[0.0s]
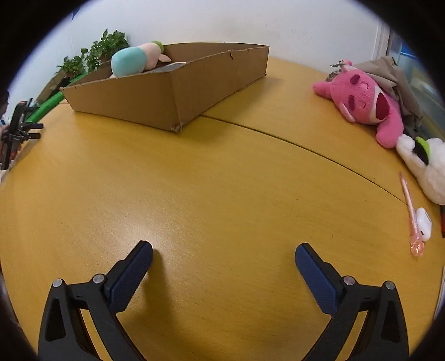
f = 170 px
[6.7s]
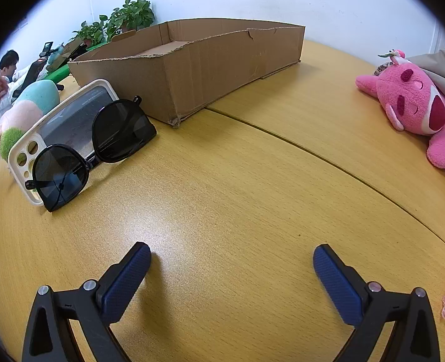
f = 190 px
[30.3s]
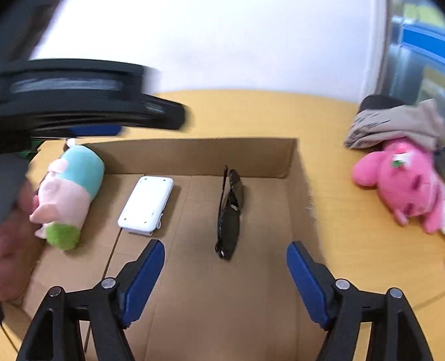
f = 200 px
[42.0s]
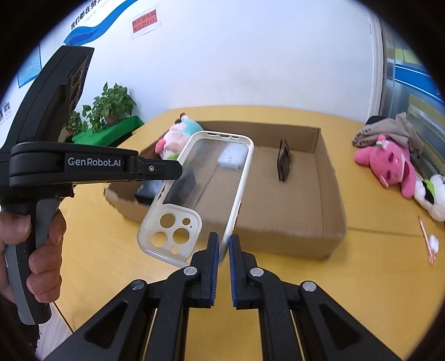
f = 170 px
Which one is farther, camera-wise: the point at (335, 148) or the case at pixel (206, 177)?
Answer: the point at (335, 148)
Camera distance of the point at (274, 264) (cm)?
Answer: 24.3 cm
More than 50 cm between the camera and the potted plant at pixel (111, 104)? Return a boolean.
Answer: true
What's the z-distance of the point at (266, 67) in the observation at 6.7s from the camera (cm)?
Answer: 25.8 cm
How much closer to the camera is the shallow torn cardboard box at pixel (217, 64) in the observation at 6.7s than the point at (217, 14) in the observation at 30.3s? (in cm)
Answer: 38.8 cm
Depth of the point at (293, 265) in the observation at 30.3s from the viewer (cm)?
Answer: 10.2 cm
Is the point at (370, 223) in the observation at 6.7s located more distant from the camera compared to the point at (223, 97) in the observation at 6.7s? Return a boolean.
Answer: false
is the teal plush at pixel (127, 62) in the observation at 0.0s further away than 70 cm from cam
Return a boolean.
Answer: false
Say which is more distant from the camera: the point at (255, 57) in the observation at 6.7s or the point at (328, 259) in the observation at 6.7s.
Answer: the point at (255, 57) in the observation at 6.7s
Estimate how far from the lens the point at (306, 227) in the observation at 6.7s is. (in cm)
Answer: 12.2 cm
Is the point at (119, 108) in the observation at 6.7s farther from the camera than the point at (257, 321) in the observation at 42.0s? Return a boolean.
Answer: false
